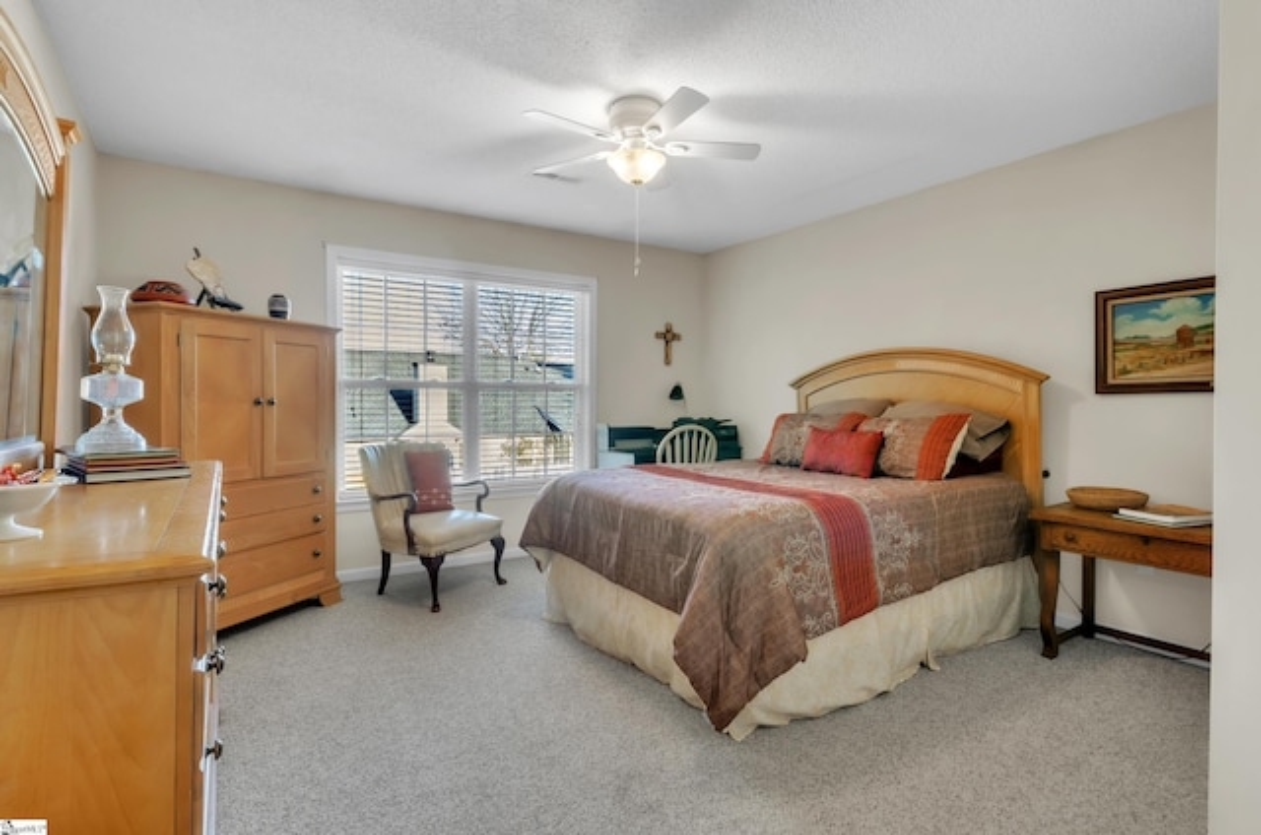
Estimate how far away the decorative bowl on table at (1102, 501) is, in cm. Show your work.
Endpoints: (1065, 495), (1148, 502)
Physical size ~ 37.5 cm
Size in pixels = sqrt((1148 - 1065)**2 + (502 - 495)**2) = 83 px
Focal length ~ 610 px
Depth = focal length * physical size / size in pixels = 610 * 37.5 / 83 = 275.6 cm
